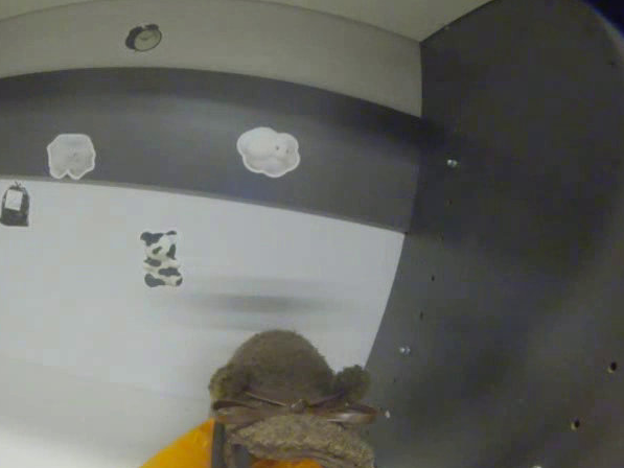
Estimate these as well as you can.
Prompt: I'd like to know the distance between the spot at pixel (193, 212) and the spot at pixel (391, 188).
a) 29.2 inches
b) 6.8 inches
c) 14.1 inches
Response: b) 6.8 inches

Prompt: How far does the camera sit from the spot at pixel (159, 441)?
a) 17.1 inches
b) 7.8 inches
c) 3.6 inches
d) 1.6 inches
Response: b) 7.8 inches

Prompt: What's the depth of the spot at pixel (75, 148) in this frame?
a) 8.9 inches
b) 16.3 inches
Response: a) 8.9 inches

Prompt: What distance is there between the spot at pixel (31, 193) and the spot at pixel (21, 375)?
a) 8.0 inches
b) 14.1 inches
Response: a) 8.0 inches

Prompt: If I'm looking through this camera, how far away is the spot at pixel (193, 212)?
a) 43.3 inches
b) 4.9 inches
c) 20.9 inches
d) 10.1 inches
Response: d) 10.1 inches

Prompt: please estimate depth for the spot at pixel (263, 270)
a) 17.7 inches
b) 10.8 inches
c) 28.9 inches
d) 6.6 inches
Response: b) 10.8 inches

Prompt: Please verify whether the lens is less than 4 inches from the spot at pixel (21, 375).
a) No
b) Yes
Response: a) No

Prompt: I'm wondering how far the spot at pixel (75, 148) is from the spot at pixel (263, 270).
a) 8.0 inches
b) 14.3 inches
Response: a) 8.0 inches

